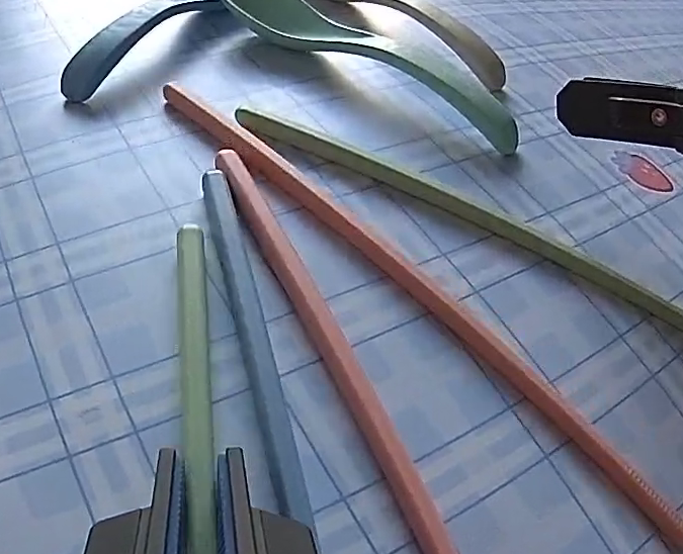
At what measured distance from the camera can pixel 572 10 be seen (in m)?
0.368

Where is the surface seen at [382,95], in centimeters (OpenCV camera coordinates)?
(1.9, -7.2, 24.4)

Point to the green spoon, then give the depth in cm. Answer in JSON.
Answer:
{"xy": [362, 49], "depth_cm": 23.6}

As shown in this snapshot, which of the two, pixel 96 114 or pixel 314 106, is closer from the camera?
pixel 96 114

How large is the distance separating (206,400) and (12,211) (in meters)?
0.092

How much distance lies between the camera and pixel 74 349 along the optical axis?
142mm

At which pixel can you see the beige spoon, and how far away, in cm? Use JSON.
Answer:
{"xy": [385, 2], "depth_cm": 27.8}

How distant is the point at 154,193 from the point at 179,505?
4.44 inches

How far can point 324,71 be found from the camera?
0.251m

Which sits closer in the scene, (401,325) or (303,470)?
(303,470)

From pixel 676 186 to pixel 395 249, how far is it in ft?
0.496

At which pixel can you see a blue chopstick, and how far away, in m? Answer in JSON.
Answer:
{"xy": [253, 331], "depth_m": 0.152}

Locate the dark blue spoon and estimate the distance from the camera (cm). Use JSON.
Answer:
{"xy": [117, 42], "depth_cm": 21.7}

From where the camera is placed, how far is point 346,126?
22.5 cm

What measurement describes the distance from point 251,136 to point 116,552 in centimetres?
15.0

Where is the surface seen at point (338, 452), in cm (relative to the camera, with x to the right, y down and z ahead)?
(0.0, 3.9, 13.8)

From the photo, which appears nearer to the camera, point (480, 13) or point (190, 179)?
point (190, 179)

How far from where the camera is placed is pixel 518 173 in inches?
8.79

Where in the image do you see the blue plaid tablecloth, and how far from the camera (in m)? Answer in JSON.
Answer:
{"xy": [20, 262], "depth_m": 0.158}

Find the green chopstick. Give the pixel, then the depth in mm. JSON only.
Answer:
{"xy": [195, 342], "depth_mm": 145}

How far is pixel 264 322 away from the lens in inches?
6.11

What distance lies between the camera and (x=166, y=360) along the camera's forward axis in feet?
0.477

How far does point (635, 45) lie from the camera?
0.349 metres
